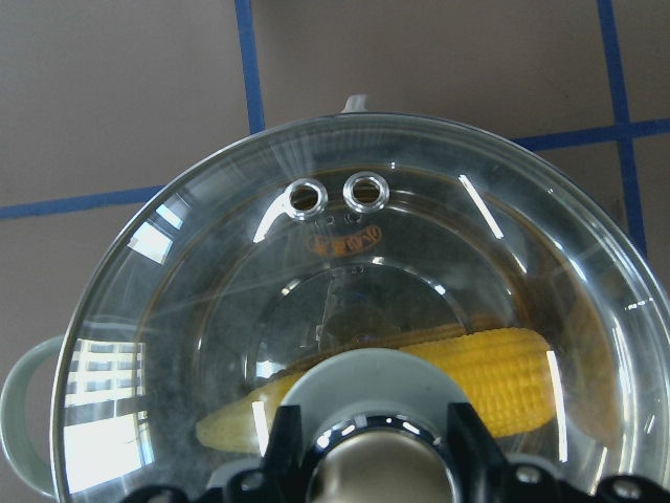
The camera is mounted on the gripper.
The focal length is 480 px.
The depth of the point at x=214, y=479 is 0.23 m.
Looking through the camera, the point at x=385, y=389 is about 0.15 m away.
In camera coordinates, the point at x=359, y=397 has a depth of 0.15 m.
